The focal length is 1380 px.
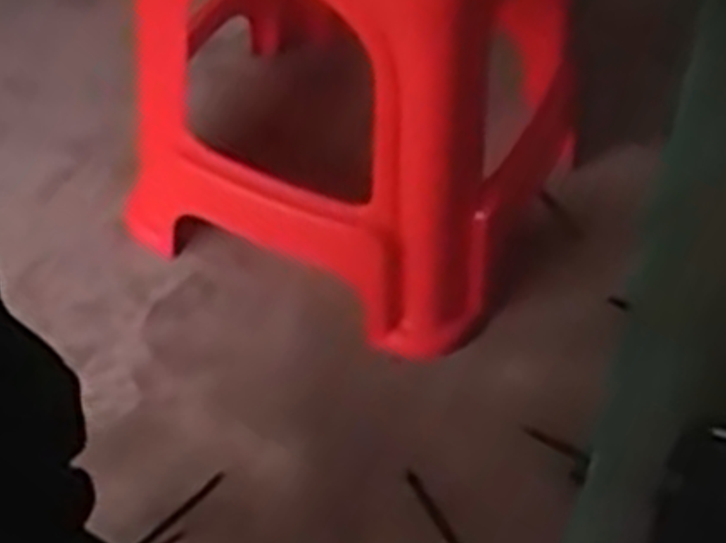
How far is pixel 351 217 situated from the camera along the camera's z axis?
4.144 feet

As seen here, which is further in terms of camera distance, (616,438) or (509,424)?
(509,424)

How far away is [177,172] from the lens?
4.359 feet

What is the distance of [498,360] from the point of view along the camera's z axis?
1314mm

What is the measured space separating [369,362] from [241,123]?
43.0cm

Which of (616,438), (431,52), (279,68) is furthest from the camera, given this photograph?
(279,68)

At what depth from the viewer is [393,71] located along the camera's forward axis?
1132 mm

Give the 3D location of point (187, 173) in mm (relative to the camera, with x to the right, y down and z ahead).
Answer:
(-169, -94, 1318)

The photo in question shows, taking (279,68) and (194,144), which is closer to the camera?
(194,144)

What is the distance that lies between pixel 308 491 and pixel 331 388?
105mm

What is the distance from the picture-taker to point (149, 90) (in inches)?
50.51

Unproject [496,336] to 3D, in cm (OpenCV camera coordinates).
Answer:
(13.0, 6.3, 134.7)

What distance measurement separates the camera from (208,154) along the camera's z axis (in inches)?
50.87

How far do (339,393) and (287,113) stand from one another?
16.33 inches

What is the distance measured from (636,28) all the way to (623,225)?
0.224 metres

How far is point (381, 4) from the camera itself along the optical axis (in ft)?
3.588

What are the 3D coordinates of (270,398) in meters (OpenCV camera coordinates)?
(-0.086, 0.117, 1.283)

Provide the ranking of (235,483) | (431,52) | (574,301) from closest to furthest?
(431,52)
(235,483)
(574,301)

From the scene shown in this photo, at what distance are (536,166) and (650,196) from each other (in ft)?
0.460

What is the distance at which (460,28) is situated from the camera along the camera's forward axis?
1172 millimetres

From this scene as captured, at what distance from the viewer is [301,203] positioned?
4.168ft

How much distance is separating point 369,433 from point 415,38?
37.5 centimetres
